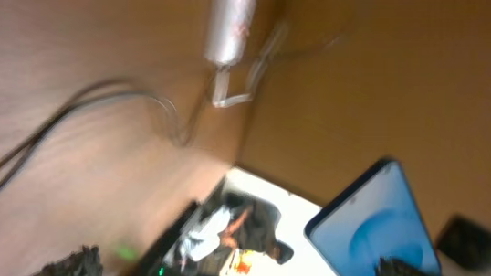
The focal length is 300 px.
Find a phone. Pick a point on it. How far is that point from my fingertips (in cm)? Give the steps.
Where the fingertips would meet: pixel (241, 270), depth: about 9.5 cm
Phone: pixel (367, 228), depth: about 19.4 cm
Ahead = object depth - fingertip depth = 19.4 - 9.5 = 9.9 cm
Right of the fingertips: about 8.2 cm
Down from the fingertips: about 0.8 cm
Total distance = sqrt(ahead^2 + right^2 + down^2) = sqrt(9.9^2 + 8.2^2 + 0.8^2) = 12.9 cm
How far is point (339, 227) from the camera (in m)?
0.186
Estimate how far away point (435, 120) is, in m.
0.718
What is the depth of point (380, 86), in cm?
73.6
